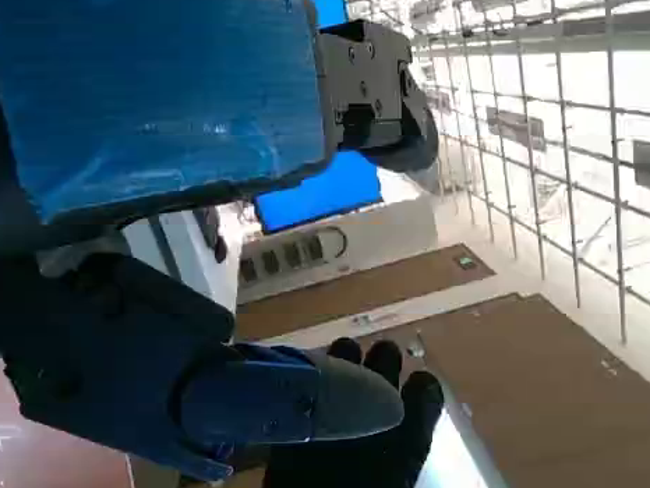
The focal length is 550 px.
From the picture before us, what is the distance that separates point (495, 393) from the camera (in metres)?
2.782

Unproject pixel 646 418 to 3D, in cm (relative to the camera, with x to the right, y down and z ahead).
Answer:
(147.2, 80.0, 241.7)

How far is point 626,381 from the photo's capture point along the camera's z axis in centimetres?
267.5

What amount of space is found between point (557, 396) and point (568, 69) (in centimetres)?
221.1

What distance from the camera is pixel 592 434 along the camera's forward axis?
2.400m

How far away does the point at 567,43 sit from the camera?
3.533m

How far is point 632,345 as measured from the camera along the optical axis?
10.286 feet

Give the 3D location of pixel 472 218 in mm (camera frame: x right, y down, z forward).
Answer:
(1389, -241, 5156)

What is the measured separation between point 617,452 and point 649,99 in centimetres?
193.6

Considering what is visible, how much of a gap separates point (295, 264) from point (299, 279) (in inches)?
5.27

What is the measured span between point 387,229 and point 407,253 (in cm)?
27.8

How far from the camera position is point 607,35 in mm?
3158

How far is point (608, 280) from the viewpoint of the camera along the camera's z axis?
3.641 m

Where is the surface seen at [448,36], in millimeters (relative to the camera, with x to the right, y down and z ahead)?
(1062, -1776, 4760)

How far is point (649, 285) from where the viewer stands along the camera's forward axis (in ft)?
10.960

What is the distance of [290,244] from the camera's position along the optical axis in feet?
15.189
